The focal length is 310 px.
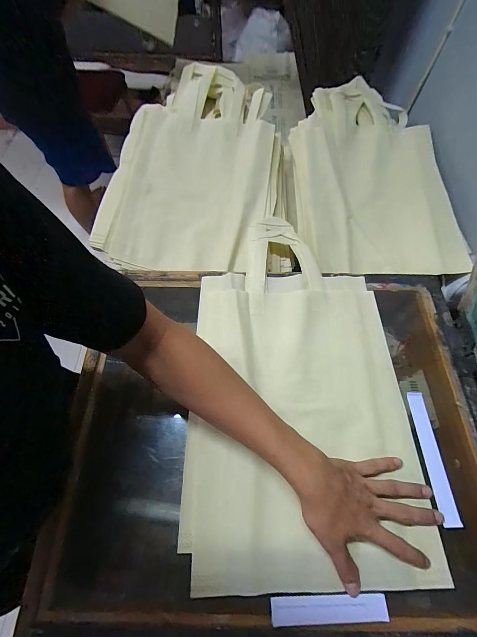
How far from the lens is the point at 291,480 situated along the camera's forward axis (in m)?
0.33

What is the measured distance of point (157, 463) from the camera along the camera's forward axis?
16.38 inches

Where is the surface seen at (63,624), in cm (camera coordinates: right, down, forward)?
(-19.2, 33.5, 33.5)

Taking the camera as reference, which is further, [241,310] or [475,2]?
[475,2]

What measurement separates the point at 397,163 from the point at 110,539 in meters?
0.94

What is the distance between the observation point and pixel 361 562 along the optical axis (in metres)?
0.36

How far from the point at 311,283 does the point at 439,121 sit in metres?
0.84

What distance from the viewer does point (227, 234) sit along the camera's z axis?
623 mm

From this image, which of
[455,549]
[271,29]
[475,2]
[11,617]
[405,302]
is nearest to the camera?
[455,549]

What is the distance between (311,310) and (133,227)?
0.40 m

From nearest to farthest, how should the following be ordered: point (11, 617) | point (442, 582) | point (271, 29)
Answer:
point (442, 582), point (11, 617), point (271, 29)

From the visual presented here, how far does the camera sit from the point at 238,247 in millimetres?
605

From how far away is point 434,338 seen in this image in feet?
1.67

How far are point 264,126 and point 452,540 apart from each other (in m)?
0.89

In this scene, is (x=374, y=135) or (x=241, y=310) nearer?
(x=241, y=310)

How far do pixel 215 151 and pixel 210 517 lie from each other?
0.73 metres

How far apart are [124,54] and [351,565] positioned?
9.701 ft

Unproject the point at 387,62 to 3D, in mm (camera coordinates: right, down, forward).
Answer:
(419, -719, 859)

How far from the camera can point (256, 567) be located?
0.35 metres

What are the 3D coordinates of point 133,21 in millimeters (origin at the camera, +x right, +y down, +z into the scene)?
(-341, -960, 991)

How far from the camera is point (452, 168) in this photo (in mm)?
1070

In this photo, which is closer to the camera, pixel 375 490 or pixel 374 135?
pixel 375 490

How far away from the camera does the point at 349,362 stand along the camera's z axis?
0.48 metres
